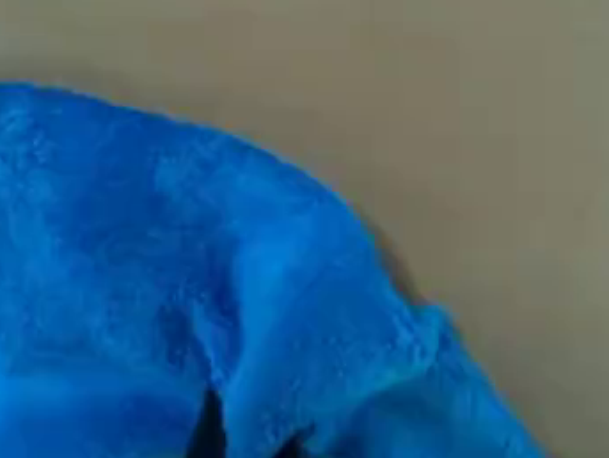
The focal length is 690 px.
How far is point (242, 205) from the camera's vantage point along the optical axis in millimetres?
151

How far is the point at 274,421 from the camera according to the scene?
5.39 inches

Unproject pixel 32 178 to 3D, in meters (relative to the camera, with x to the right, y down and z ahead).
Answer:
(-0.059, -0.011, 0.149)

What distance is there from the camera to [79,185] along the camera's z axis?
0.150 meters

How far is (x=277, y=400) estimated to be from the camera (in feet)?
0.456

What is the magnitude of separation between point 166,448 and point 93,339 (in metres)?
0.029

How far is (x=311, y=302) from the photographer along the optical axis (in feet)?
0.480

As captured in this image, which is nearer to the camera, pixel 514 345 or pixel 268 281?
pixel 268 281

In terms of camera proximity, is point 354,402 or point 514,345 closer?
point 354,402

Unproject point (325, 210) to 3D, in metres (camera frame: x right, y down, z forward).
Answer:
(0.005, -0.004, 0.153)

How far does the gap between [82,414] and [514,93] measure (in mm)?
119

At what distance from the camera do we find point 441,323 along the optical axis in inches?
6.31

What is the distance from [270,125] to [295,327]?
44 mm

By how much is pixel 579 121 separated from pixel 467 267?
0.041 m

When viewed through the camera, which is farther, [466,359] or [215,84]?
[466,359]

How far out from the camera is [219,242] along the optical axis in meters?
0.150

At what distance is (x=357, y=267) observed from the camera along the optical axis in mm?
152

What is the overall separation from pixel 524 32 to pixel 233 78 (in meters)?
0.062

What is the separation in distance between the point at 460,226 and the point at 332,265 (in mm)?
32

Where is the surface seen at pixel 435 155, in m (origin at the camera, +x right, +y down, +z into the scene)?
(0.029, -0.016, 0.153)

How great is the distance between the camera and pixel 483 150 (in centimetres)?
15.3
